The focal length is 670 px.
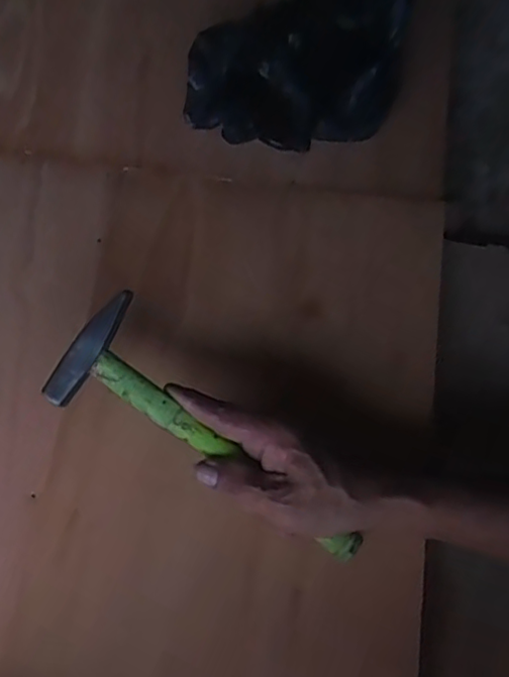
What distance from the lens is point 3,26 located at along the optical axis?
2.178 ft

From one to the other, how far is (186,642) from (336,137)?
43.3 cm

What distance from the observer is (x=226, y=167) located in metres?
0.59

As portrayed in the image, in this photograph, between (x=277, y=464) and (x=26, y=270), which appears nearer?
(x=277, y=464)

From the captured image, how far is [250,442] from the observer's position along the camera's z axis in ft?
1.41

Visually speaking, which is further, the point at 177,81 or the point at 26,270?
the point at 177,81

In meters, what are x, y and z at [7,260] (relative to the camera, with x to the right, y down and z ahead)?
(-0.205, -0.064, 0.542)

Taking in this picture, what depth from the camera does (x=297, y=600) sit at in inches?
17.89

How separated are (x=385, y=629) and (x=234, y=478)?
147 mm

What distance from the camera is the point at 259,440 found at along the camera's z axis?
42.5 cm

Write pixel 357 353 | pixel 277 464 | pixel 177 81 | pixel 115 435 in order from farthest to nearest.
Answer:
pixel 177 81
pixel 357 353
pixel 115 435
pixel 277 464

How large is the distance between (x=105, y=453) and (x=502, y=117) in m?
0.54

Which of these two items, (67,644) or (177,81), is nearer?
(67,644)

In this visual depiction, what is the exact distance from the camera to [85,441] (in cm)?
48.2

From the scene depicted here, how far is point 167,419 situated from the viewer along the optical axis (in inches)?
17.67

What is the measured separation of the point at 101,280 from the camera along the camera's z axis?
21.27 inches

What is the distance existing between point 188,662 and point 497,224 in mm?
472

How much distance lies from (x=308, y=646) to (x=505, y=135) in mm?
542

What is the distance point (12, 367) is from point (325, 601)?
0.957 ft

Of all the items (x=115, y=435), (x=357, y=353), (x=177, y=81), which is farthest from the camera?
(x=177, y=81)

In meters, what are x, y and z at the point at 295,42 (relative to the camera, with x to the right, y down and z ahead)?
(0.026, -0.202, 0.486)

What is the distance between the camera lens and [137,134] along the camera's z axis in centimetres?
61.5

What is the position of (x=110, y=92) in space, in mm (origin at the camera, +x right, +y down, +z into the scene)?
(-137, -229, 638)
